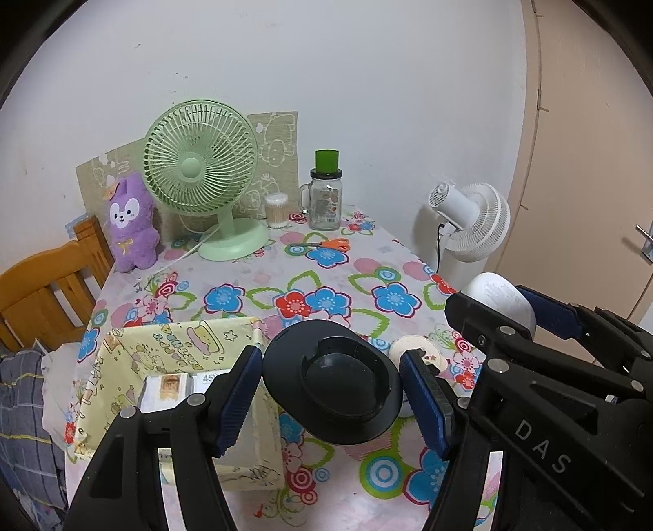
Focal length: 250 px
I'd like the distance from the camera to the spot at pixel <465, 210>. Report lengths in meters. 0.683 m
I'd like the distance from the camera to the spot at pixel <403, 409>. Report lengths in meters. 0.249 m
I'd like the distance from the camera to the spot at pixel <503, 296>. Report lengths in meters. 0.115 m
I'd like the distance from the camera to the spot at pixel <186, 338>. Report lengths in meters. 0.233 m
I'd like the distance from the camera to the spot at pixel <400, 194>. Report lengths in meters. 0.789 m
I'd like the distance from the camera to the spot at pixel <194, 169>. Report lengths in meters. 0.325 m
